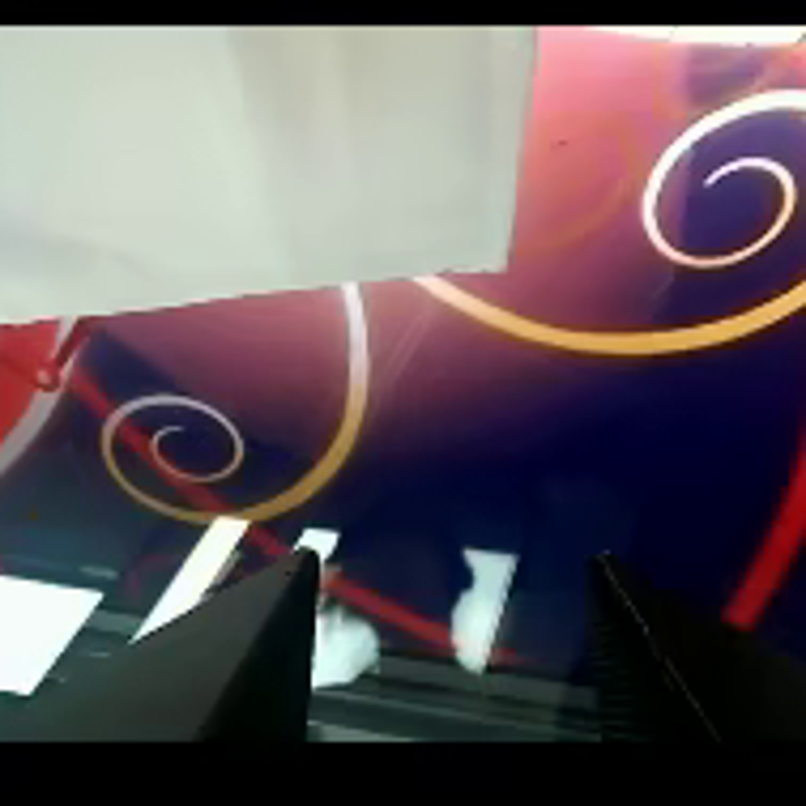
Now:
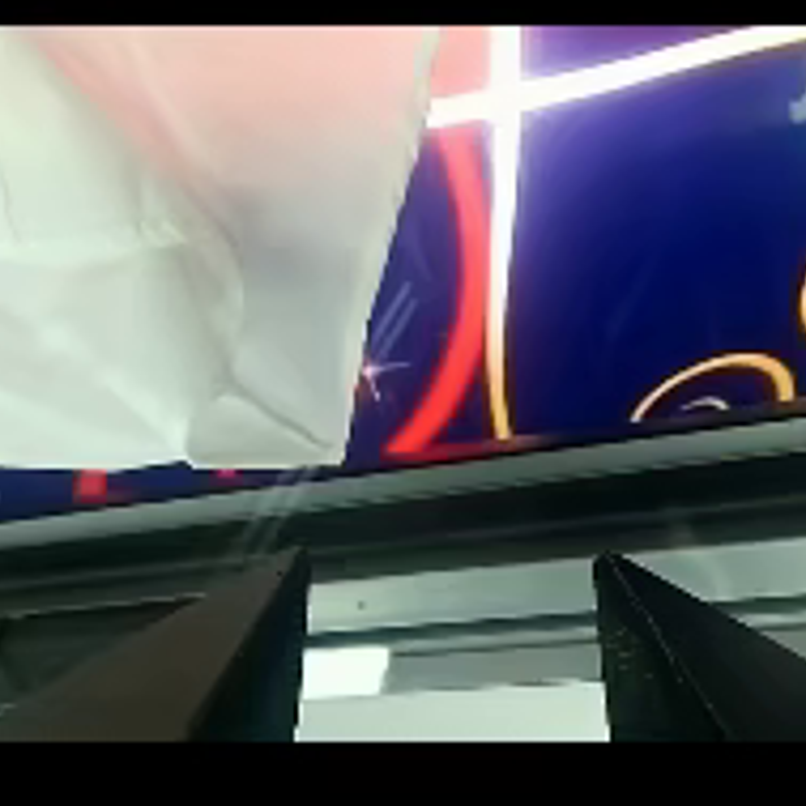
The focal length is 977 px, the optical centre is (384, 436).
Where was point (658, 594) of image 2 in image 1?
on the gripper
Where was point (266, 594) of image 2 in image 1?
on the gripper
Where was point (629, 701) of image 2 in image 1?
on the gripper
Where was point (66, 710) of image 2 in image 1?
on the gripper
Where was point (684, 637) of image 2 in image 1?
on the gripper
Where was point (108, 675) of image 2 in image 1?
on the gripper
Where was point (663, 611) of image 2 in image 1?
on the gripper
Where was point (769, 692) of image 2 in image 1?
on the gripper
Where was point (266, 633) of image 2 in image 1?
on the gripper
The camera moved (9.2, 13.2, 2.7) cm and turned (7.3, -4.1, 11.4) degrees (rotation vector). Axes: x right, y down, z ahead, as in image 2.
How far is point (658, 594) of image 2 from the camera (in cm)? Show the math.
Same point in image 1: it moves with the camera, so can't triangulate
Depth by eye ≈ 14.7 cm
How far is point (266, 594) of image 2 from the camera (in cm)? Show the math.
Same point in image 1: it moves with the camera, so can't triangulate
Depth by eye ≈ 14.4 cm
